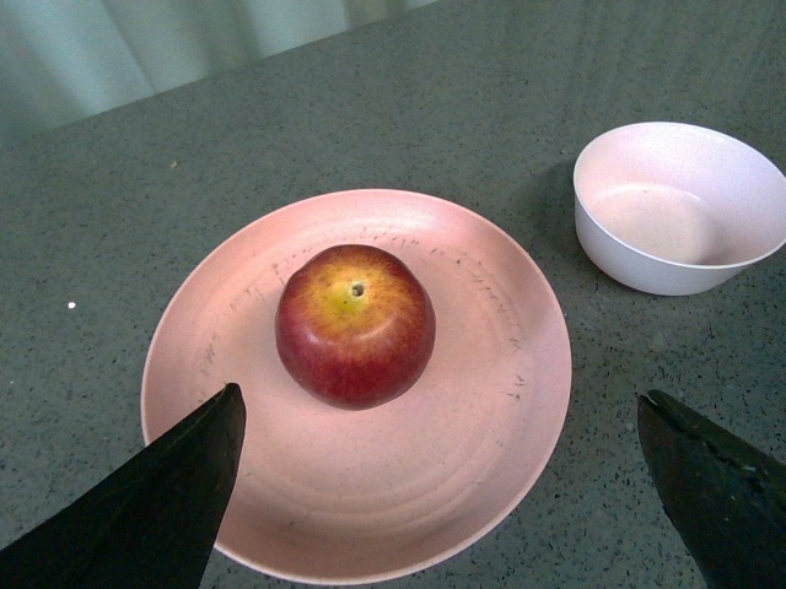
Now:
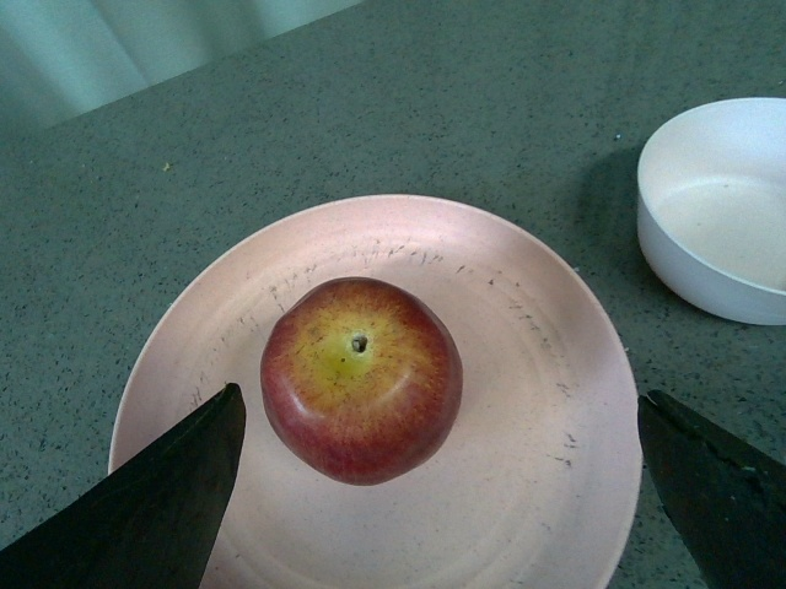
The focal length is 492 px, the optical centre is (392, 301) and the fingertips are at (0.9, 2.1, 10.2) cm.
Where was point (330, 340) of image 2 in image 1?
[336, 286]
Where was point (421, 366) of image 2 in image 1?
[406, 306]
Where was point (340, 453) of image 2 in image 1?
[342, 372]
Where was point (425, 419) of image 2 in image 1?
[408, 347]
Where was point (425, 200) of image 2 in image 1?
[405, 194]
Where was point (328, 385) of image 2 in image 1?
[335, 318]
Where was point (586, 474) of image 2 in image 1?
[530, 403]
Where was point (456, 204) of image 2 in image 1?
[430, 197]
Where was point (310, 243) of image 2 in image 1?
[307, 228]
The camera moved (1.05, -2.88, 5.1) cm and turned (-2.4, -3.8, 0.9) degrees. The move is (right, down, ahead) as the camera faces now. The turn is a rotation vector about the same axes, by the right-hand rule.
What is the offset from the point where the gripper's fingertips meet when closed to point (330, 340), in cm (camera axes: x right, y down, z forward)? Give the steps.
In image 1: (336, 286)
Lens distortion: small
Corrected for the turn = (336, 286) rotated by (2.4, 3.8, -0.9) degrees = (368, 266)
Parallax in y = 266 - 340 = -74 px
Pixels from centre = 266 - 301 = -35 px
Depth = (focal length * move down - pixels from centre * move ahead) / parallax = (492 * (-2.88) - (-35) * 5.1) / (-74) = (-1416.96 - (-178.5)) / (-74) = -1238.46 / (-74) = 16.7 cm
Right of the camera = (x - centre x) * depth / focal length = (330 - 392) * 16.7 / 492 = -2.1 cm
Down from the camera = (y - centre y) * depth / focal length = (340 - 301) * 16.7 / 492 = 1.3 cm
From the fingertips = (right, down, depth) - fingertips = (-2.1, 1.3, 16.7) - (0.9, 2.1, 10.2) = (-3.0, -0.8, 6.5) cm
Would the fingertips close on that exact spot? no
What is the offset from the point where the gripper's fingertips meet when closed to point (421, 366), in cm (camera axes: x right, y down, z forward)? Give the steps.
In image 1: (406, 306)
Lens distortion: small
Corrected for the turn = (406, 306) rotated by (2.4, 3.8, -0.9) degrees = (439, 285)
Parallax in y = 285 - 366 = -81 px
Pixels from centre = 285 - 301 = -16 px
Depth = (focal length * move down - pixels from centre * move ahead) / parallax = (492 * (-2.88) - (-16) * 5.1) / (-81) = (-1416.96 - (-81.6)) / (-81) = -1335.36 / (-81) = 16.5 cm
Right of the camera = (x - centre x) * depth / focal length = (421 - 392) * 16.5 / 492 = 1.0 cm
Down from the camera = (y - centre y) * depth / focal length = (366 - 301) * 16.5 / 492 = 2.2 cm
From the fingertips = (right, down, depth) - fingertips = (1.0, 2.2, 16.5) - (0.9, 2.1, 10.2) = (0.1, 0.1, 6.3) cm
Would the fingertips close on that exact spot? no
